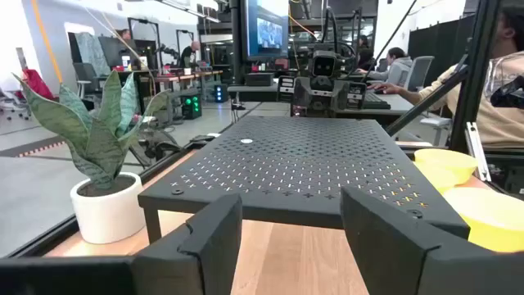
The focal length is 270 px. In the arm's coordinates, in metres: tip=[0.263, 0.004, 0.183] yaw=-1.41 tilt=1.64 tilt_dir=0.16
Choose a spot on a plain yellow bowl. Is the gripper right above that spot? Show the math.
Plain yellow bowl: pixel (490, 210)
Going straight down, the gripper lands at: (285, 282)
Error right in the picture ~ 0.307 m
Error up in the picture ~ 0.233 m
Picture right, in the arm's axes = (cos(yaw), sin(yaw)) = (cos(-1.41), sin(-1.41)) = (0.160, -0.987)
Picture up, in the arm's axes = (-sin(yaw), cos(yaw)) = (0.987, 0.160)
Move = error right * picture right + error up * picture up = 0.307 * (0.160, -0.987) + 0.233 * (0.987, 0.160) = (0.279, -0.266) m
Goal = tip + move = (0.263, 0.004) + (0.279, -0.266) = (0.542, -0.262) m
Distance to move = sqrt(0.279**2 + (-0.266)**2) = 0.385 m
Lined up (within 0.02 m)? 0.385 >= 0.02, so no
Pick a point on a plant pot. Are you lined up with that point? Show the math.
Plant pot: pixel (110, 213)
Going straight down, the gripper lands at: (285, 282)
Error right in the picture ~ -0.228 m
Error up in the picture ~ 0.230 m
Picture right, in the arm's axes = (cos(yaw), sin(yaw)) = (cos(-1.41), sin(-1.41)) = (0.160, -0.987)
Picture up, in the arm's axes = (-sin(yaw), cos(yaw)) = (0.987, 0.160)
Move = error right * picture right + error up * picture up = -0.228 * (0.160, -0.987) + 0.230 * (0.987, 0.160) = (0.191, 0.262) m
Goal = tip + move = (0.263, 0.004) + (0.191, 0.262) = (0.454, 0.266) m
Distance to move = sqrt(0.191**2 + 0.262**2) = 0.324 m
Lined up (within 0.02 m)? 0.324 >= 0.02, so no
